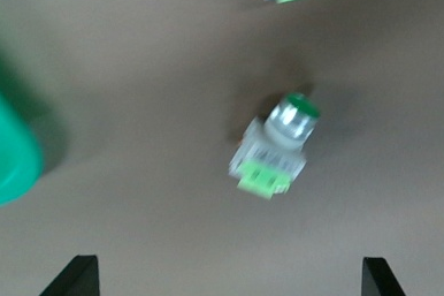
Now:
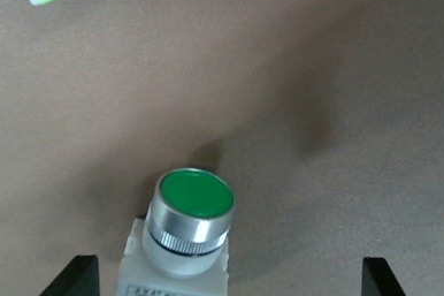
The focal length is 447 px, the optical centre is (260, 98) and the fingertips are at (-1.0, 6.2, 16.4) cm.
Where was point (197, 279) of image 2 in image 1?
[290, 151]
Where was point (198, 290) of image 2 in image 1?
[290, 157]
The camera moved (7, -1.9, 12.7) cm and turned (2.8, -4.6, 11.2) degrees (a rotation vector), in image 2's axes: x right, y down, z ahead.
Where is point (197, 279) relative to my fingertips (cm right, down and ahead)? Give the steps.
In image 1: (290, 151)
Lens distortion: small
Without the rotation = (290, 151) rotated by (-2.8, 4.6, -11.2) degrees = (339, 163)
Shift in x = 339 − 197 = 142 px
Pixels from centre = 339 − 260 = 79 px
Depth = (focal length × move right − pixels from centre × move ahead) / shift = (447 × 7 − 79 × 12.7) / 142 = (3129 − 1003.3) / 142 = 2125.7 / 142 = 15.0 cm
Right of the camera = (x − centre x) × depth / focal length = (197 − 260) × 15.0 / 447 = -2.1 cm
Down from the camera = (y − centre y) × depth / focal length = (279 − 98) × 15.0 / 447 = 6.1 cm
From the fingertips = (right, down, depth) − fingertips = (-2.1, 6.1, 15.0) − (-1.0, 6.2, 16.4) = (-1.1, -0.1, -1.4) cm
Would the fingertips close on that exact spot? yes
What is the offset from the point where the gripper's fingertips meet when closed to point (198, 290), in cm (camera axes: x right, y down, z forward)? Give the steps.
In image 1: (290, 157)
Lens distortion: small
Without the rotation = (290, 157) rotated by (-2.8, 4.6, -11.2) degrees = (340, 169)
Shift in x = 340 − 198 = 142 px
Pixels from centre = 340 − 260 = 80 px
Depth = (focal length × move right − pixels from centre × move ahead) / shift = (447 × 7 − 80 × 12.7) / 142 = (3129 − 1016) / 142 = 2113 / 142 = 14.9 cm
Right of the camera = (x − centre x) × depth / focal length = (198 − 260) × 14.9 / 447 = -2.1 cm
Down from the camera = (y − centre y) × depth / focal length = (290 − 98) × 14.9 / 447 = 6.4 cm
From the fingertips = (right, down, depth) − fingertips = (-2.1, 6.4, 14.9) − (-1.0, 6.2, 16.4) = (-1.1, 0.2, -1.5) cm
Would the fingertips close on that exact spot? yes
